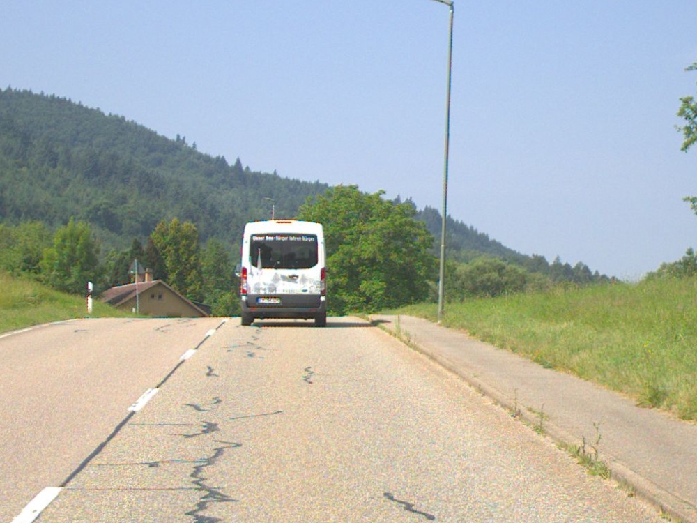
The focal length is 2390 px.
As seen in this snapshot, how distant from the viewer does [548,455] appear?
18936 millimetres

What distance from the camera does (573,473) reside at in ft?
56.9

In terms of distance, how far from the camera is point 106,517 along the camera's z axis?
14.5 metres

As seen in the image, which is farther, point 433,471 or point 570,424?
point 570,424

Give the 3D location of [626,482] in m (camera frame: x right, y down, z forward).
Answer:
(1.90, 1.50, 16.31)

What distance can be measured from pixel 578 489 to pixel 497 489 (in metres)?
0.55

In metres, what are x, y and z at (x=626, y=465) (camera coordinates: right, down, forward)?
(2.00, 1.46, 17.21)

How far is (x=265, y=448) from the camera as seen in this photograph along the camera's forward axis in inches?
770

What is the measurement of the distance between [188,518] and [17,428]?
304 inches

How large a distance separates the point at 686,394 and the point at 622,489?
25.6ft

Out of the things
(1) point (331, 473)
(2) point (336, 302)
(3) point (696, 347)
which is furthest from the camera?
(2) point (336, 302)

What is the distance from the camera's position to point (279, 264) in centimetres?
5467

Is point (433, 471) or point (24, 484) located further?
point (433, 471)

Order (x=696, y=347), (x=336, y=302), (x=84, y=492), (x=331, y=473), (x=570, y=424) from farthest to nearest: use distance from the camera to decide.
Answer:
(x=336, y=302) → (x=696, y=347) → (x=570, y=424) → (x=331, y=473) → (x=84, y=492)

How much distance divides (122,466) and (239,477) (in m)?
1.18

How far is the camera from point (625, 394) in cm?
2661

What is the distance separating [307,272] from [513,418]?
31.5m

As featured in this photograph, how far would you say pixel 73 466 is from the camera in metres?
17.9

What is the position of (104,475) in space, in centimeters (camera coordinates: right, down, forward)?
(-176, 154, 1724)

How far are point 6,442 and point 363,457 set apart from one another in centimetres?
323

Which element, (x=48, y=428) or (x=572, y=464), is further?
(x=48, y=428)

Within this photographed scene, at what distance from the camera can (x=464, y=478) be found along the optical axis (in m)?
17.0

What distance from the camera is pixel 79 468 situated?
1781 cm
